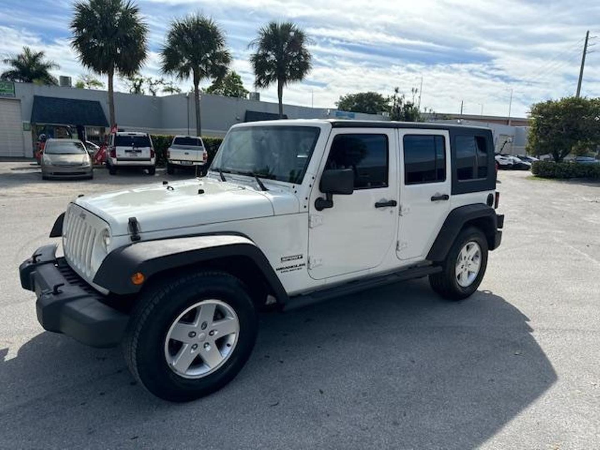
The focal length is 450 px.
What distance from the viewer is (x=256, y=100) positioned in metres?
36.8

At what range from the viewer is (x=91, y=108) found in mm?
31375

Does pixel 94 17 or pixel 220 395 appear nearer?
pixel 220 395

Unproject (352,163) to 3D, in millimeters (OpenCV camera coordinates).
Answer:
(451, -525, 3824)

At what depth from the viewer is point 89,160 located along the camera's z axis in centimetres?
1683

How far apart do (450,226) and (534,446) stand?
2364mm

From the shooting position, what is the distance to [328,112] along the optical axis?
3100 cm

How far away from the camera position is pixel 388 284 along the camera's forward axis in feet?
13.9

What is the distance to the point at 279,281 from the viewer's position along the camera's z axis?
333 cm

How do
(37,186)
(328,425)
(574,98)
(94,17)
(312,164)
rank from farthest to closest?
(574,98)
(94,17)
(37,186)
(312,164)
(328,425)

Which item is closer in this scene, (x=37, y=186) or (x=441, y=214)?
(x=441, y=214)

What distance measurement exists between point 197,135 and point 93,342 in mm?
25521

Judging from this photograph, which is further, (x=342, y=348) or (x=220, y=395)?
(x=342, y=348)

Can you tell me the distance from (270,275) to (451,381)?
1.58 metres

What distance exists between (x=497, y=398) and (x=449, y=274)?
70.0 inches

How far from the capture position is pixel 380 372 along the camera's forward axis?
346 cm

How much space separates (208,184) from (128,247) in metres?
1.39

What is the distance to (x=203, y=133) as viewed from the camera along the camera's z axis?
34562 mm

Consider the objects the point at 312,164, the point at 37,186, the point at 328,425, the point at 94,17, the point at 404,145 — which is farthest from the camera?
the point at 94,17

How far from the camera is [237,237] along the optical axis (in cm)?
310

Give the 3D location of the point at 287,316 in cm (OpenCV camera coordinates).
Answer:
(-12, 92, 450)

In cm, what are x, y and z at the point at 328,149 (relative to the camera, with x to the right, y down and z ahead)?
(23, -61, 362)

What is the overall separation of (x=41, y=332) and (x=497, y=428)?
369cm
